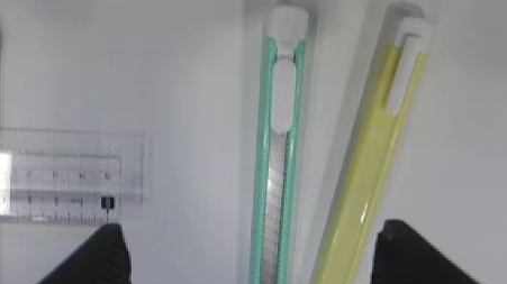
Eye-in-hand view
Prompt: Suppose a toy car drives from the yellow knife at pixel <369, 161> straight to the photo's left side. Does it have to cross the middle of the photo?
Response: yes

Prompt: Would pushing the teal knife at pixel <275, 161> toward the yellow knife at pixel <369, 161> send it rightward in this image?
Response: yes

